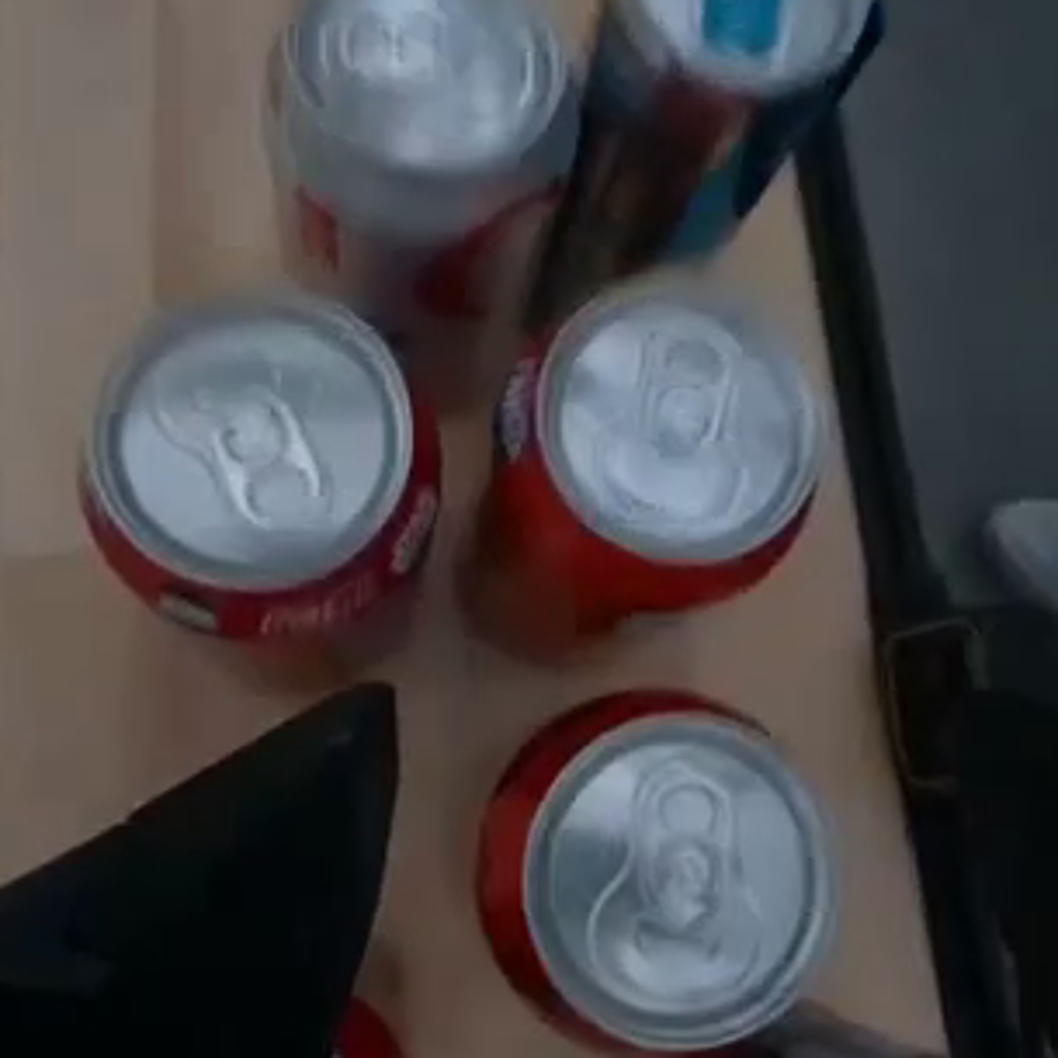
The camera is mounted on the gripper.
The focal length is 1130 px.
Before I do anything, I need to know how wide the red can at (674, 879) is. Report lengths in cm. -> 6.2 cm.
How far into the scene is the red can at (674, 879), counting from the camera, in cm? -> 18.8 cm.
